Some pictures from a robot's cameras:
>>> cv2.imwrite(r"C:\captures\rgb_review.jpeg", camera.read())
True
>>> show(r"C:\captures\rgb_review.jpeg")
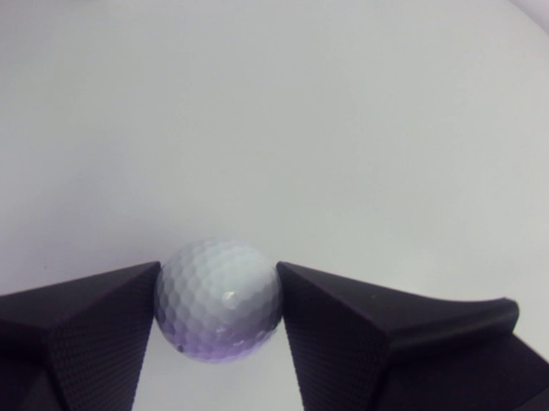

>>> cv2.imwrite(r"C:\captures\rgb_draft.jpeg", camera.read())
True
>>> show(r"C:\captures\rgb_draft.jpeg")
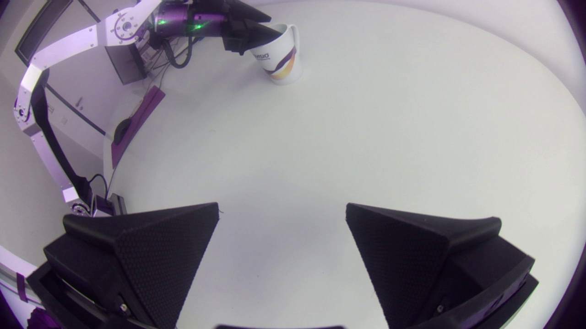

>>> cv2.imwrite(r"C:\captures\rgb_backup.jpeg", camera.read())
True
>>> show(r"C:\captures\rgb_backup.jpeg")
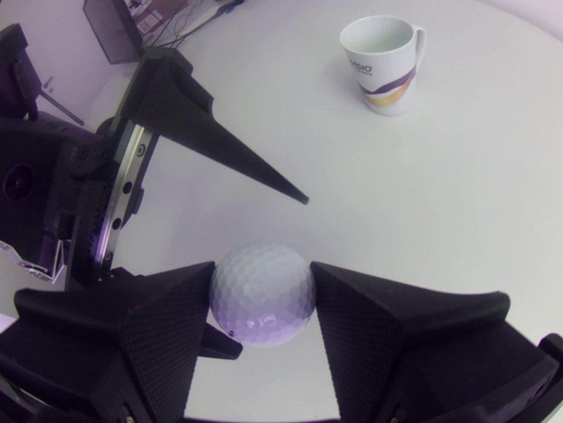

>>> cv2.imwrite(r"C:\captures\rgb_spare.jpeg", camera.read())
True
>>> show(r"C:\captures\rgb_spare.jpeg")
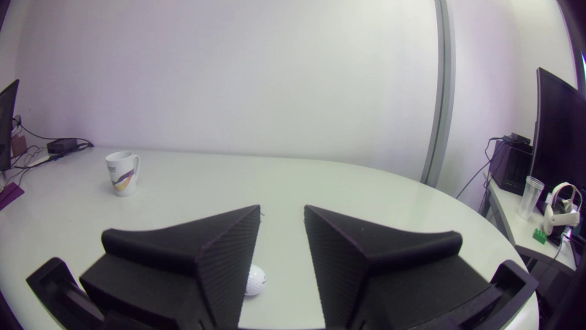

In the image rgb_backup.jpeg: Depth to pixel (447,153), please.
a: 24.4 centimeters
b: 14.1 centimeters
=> a
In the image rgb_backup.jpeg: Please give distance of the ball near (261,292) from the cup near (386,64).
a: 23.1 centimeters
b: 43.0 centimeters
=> a
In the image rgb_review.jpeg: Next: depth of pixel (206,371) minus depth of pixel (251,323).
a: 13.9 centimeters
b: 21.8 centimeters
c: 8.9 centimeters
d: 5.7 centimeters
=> c
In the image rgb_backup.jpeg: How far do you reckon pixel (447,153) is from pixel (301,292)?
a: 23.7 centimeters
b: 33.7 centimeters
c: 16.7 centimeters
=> a
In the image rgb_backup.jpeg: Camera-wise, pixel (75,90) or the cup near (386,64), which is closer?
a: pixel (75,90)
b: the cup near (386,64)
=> b
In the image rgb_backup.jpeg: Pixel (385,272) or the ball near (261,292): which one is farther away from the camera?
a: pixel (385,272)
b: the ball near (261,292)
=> a
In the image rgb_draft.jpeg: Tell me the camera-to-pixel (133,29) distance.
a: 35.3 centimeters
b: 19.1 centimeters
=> b
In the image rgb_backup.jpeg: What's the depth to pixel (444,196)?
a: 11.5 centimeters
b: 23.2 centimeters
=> b
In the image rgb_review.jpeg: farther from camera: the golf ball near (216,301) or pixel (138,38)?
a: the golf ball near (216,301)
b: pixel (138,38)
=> b
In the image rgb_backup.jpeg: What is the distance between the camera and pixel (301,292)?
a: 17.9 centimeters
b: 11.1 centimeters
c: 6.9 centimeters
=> b
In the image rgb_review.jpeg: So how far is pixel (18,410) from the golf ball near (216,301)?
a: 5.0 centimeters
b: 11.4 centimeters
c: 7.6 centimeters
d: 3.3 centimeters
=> c
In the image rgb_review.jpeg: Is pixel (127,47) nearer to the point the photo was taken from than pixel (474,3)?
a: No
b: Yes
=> b
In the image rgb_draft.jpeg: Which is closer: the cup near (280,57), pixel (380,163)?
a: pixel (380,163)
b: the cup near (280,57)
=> a
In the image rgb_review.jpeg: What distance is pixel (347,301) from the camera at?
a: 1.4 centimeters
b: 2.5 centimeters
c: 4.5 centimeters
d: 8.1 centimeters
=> d
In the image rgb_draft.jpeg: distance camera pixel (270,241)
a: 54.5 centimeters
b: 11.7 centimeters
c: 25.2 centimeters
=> c
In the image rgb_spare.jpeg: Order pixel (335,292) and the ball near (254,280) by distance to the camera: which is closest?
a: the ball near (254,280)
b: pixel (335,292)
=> b
